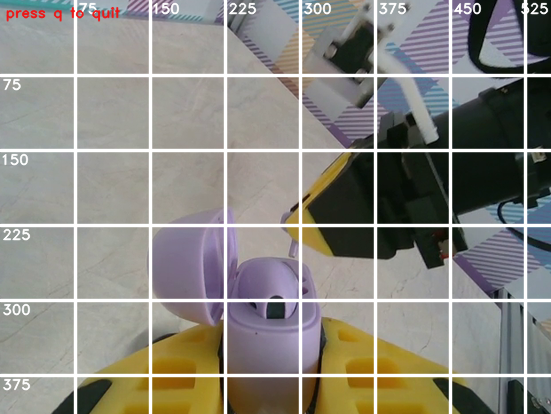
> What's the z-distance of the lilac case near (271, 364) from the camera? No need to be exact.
Looks like 0.06 meters.
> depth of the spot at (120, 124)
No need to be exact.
Its depth is about 0.36 meters.
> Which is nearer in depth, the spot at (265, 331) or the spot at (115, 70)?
The spot at (265, 331), by the look of it.
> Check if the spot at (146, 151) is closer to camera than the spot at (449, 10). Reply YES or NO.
YES
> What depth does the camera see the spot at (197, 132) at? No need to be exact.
The depth is 0.42 meters.
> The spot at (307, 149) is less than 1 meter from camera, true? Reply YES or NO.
YES
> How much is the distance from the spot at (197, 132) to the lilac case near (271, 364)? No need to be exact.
0.39 meters
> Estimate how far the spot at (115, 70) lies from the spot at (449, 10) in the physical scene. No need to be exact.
Around 0.50 meters, point to point.
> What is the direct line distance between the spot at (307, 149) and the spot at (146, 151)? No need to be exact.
It's about 0.27 meters.
